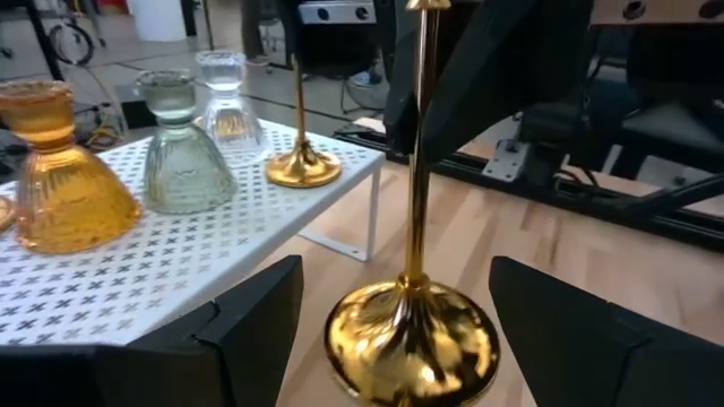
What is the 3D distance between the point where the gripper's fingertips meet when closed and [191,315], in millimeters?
59

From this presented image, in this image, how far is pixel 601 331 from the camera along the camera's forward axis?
64mm

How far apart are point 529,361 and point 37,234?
272mm

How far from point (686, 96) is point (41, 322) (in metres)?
0.30

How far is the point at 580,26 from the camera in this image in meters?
0.12

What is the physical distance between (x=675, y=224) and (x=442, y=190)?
368 millimetres

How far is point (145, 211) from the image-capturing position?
274 millimetres

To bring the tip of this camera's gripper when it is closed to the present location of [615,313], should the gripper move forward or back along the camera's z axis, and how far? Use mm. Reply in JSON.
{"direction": "back", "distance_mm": 40}

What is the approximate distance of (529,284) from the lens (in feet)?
0.28

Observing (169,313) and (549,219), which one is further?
(549,219)

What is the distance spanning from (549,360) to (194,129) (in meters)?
0.27

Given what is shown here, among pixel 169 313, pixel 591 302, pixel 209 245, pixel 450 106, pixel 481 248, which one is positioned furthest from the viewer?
pixel 481 248

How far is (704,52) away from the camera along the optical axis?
0.439 ft

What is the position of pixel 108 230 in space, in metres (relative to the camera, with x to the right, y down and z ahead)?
(-0.167, 0.015, 0.236)

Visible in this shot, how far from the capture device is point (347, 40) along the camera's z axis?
0.593ft

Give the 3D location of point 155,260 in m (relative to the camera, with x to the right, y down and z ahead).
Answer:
(-0.131, 0.034, 0.227)

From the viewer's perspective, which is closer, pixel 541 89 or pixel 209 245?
pixel 541 89

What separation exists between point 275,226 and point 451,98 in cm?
18.9

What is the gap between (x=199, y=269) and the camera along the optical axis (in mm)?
224

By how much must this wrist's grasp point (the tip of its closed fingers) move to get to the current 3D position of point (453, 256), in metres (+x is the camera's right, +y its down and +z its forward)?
(0.113, 0.050, 0.404)

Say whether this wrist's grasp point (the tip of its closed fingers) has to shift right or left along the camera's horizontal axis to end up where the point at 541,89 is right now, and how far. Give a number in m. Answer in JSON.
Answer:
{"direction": "right", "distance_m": 0.052}

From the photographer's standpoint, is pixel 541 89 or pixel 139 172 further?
pixel 139 172

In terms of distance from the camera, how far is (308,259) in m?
0.47

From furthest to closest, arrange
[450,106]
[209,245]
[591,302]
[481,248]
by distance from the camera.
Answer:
[481,248] → [209,245] → [450,106] → [591,302]

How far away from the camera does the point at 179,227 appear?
260mm

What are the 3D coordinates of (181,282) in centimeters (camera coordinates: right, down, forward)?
(-10.8, 4.4, 21.3)

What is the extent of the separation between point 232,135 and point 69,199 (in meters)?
0.15
